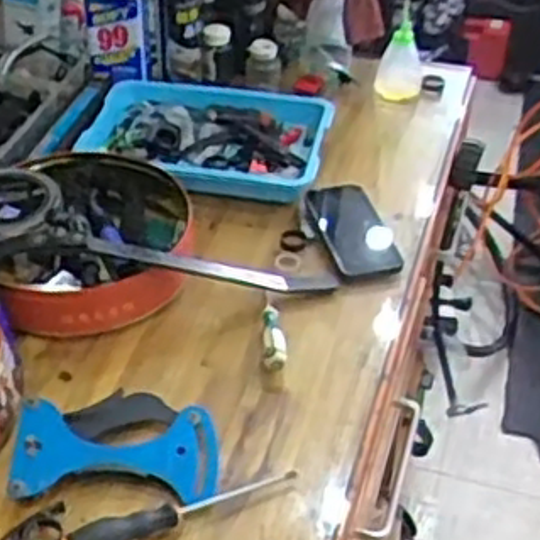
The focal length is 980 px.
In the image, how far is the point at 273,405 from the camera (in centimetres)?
102.4

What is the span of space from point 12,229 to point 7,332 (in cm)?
11.5

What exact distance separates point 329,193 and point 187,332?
0.33m

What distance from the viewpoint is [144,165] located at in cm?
128.7

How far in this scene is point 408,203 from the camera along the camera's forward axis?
4.948ft

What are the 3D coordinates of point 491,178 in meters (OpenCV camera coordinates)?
(0.548, -0.227, 2.485)

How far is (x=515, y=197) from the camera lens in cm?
252.2

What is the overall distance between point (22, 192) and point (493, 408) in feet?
4.50

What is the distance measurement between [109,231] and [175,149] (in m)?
0.23

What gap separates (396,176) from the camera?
1496 mm

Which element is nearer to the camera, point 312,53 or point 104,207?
point 104,207

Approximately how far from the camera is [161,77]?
149.7 centimetres

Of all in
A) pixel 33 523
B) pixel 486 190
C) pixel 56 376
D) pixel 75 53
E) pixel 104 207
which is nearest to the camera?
pixel 33 523

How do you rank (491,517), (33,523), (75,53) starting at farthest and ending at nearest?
(491,517)
(75,53)
(33,523)

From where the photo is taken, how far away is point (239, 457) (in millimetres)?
963

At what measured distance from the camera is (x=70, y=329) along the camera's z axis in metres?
1.07

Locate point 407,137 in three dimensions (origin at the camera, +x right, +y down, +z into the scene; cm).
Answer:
(20.9, -20.2, 152.2)

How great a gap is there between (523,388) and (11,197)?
1.47 meters

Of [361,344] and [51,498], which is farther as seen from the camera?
[361,344]

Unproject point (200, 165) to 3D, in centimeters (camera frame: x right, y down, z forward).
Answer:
(-9.5, -14.3, 133.7)

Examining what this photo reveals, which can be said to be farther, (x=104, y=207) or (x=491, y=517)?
(x=491, y=517)

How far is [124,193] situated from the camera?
4.168 feet

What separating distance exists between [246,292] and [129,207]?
0.24 meters
